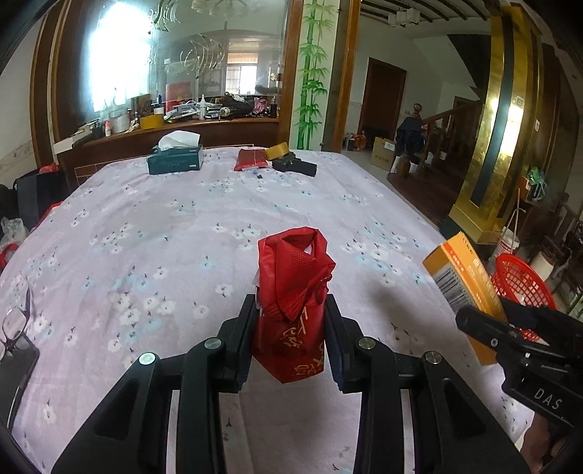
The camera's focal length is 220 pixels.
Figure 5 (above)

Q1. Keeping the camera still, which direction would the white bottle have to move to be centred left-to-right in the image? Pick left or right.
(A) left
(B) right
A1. (B)

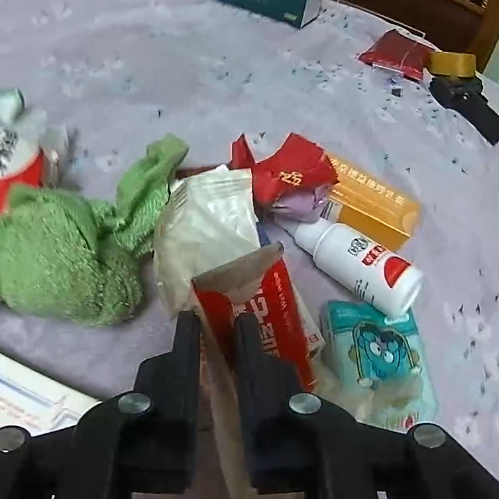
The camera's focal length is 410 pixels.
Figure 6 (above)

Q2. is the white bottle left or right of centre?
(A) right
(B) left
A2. (A)

